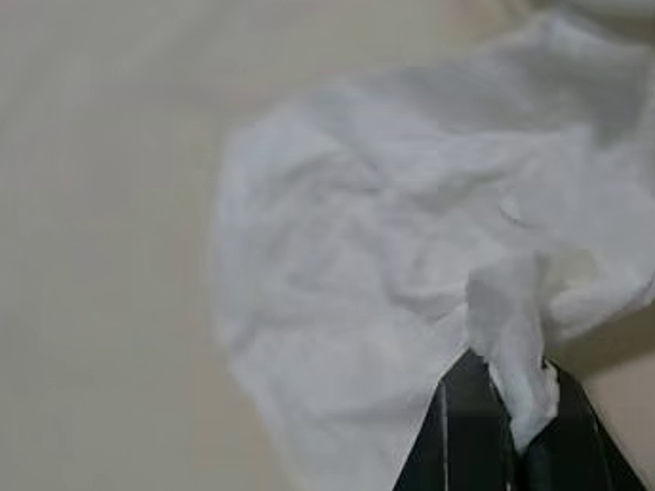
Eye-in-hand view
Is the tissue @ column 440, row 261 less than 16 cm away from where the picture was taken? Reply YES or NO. YES
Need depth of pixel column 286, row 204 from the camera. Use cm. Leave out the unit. 13.3
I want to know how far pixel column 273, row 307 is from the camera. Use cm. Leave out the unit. 12.7
